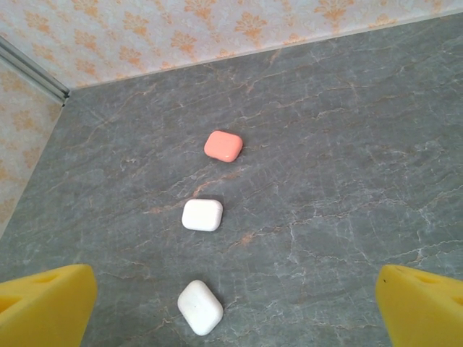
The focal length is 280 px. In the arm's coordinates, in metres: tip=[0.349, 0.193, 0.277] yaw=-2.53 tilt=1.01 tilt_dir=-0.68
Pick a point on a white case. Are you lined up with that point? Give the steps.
White case: at (202, 215)
Going straight down, the gripper lands at: (330, 310)
Error right in the image: about -0.152 m
Error up in the image: about 0.121 m
Image right, in the arm's axes = (cos(yaw), sin(yaw)) = (cos(-2.53), sin(-2.53)) = (-0.819, -0.574)
Image up, in the arm's axes = (-sin(yaw), cos(yaw)) = (0.574, -0.819)
Move = error right * image right + error up * image up = -0.152 * (-0.819, -0.574) + 0.121 * (0.574, -0.819) = (0.194, -0.012) m
Goal = tip + move = (0.349, 0.193) + (0.194, -0.012) = (0.543, 0.181) m
Length of the move = sqrt(0.194^2 + (-0.012)^2) = 0.194 m
Lined up (within 0.02 m)? 0.194 >= 0.02, so no
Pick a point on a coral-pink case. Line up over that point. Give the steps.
Coral-pink case: at (223, 146)
Going straight down, the gripper lands at: (330, 310)
Error right in the image: about -0.121 m
Error up in the image: about 0.226 m
Image right, in the arm's axes = (cos(yaw), sin(yaw)) = (cos(-2.53), sin(-2.53)) = (-0.819, -0.574)
Image up, in the arm's axes = (-sin(yaw), cos(yaw)) = (0.574, -0.819)
Move = error right * image right + error up * image up = -0.121 * (-0.819, -0.574) + 0.226 * (0.574, -0.819) = (0.229, -0.116) m
Goal = tip + move = (0.349, 0.193) + (0.229, -0.116) = (0.578, 0.077) m
Length of the move = sqrt(0.229^2 + (-0.116)^2) = 0.257 m
Lined up before the move (within 0.02 m)? 0.257 >= 0.02, so no
